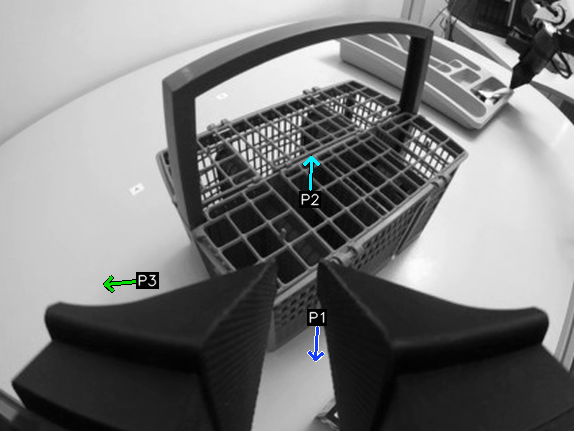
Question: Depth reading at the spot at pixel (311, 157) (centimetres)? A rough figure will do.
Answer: About 21 cm.

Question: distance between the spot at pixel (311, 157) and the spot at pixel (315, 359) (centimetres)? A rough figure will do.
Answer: About 17 cm.

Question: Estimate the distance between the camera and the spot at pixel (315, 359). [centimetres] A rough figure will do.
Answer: About 24 cm.

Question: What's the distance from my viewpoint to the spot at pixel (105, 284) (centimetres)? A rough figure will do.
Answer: About 27 cm.

